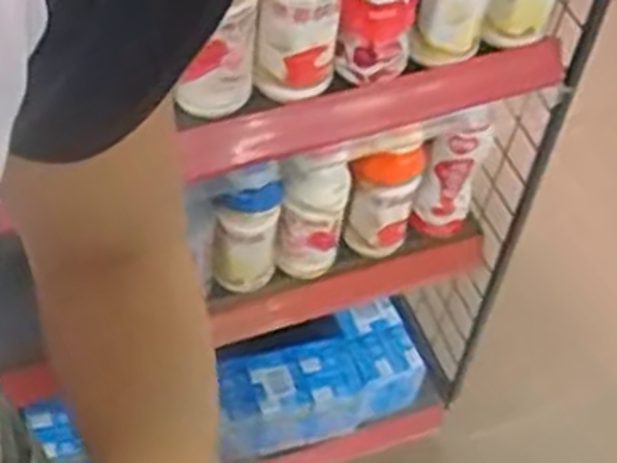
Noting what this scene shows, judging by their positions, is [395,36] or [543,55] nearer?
[395,36]

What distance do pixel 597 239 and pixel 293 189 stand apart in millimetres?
1034

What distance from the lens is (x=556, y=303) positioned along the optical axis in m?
1.83

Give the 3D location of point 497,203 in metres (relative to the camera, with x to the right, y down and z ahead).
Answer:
(0.203, -0.031, 1.120)

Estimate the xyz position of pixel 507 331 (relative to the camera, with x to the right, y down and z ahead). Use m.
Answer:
(0.344, 0.172, 1.808)

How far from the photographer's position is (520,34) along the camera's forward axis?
2.987 feet

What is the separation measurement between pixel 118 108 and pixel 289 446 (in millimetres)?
1012

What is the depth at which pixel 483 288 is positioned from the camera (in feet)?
3.98

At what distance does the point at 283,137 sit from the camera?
92.8 cm

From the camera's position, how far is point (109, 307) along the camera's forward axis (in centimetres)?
43.4

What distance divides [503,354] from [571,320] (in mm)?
152

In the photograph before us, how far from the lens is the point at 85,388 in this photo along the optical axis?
455 millimetres

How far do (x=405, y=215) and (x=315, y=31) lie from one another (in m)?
0.33

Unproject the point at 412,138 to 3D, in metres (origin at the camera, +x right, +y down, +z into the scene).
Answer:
(0.098, -0.089, 0.981)

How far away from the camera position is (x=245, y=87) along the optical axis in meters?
0.82

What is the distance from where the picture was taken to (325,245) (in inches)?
41.54

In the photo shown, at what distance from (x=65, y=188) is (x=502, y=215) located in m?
0.77

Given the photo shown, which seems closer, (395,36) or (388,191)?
(395,36)

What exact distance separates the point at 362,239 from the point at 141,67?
2.440 ft

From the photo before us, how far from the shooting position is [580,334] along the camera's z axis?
178.3 cm
